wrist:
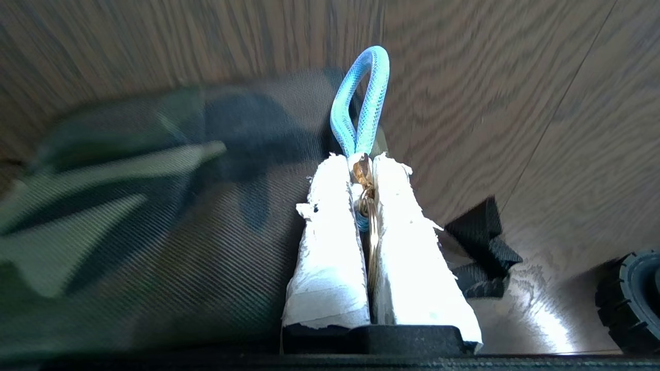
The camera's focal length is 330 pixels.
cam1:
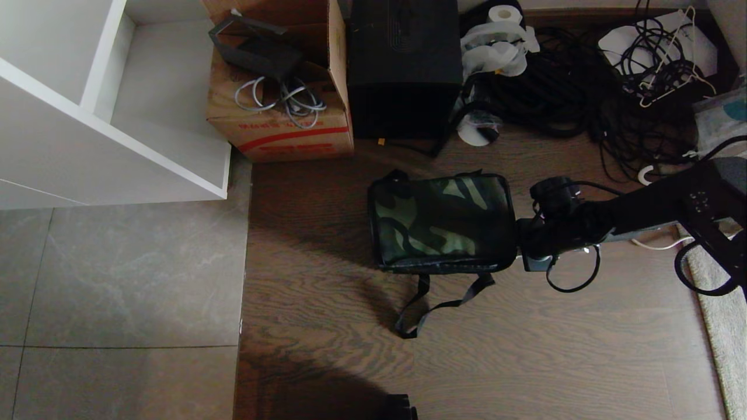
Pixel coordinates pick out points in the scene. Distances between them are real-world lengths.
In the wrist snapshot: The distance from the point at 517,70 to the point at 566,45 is 2.7 cm.
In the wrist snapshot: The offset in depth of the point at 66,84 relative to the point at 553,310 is -25.2 cm.
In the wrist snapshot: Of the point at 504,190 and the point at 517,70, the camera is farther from the point at 504,190.
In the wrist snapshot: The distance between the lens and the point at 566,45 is 19.1 cm.
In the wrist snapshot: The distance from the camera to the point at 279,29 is 18.2 cm.
